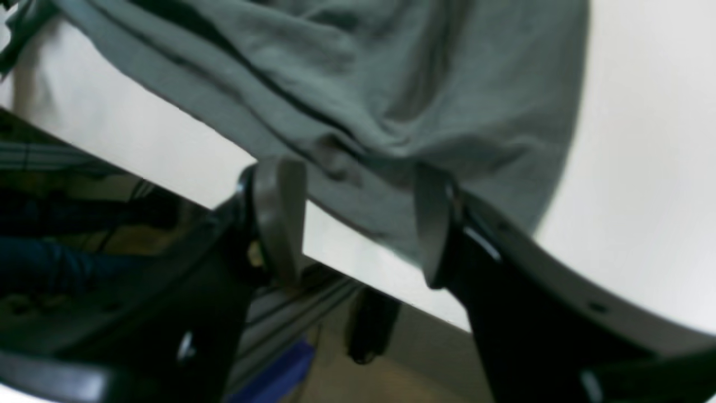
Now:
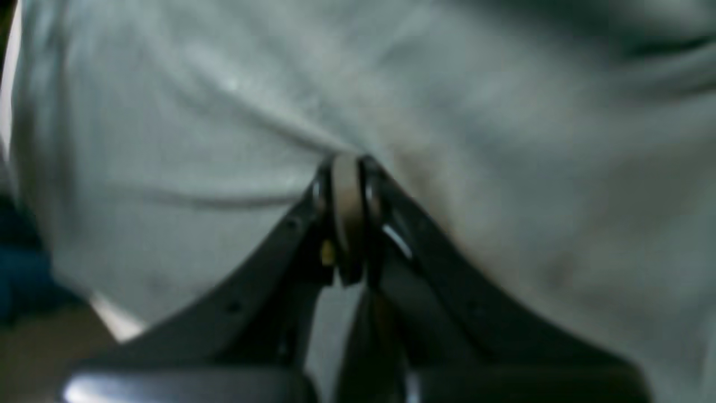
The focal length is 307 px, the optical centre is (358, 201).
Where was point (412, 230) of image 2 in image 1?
on the gripper
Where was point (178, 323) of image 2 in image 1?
on the gripper
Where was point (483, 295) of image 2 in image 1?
on the gripper
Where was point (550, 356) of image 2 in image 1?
on the gripper
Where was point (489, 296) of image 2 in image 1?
on the gripper
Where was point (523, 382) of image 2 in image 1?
on the gripper
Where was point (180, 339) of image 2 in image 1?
on the gripper
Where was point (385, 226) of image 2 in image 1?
on the gripper
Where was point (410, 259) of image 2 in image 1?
on the gripper
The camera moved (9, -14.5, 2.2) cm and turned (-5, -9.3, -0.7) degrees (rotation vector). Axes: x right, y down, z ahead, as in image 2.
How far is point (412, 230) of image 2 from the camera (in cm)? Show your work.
In image 1: it moves with the camera, so can't triangulate
Estimated depth ≈ 8.0 cm
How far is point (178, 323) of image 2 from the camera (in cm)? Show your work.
In image 1: it moves with the camera, so can't triangulate
Estimated depth ≈ 5.2 cm
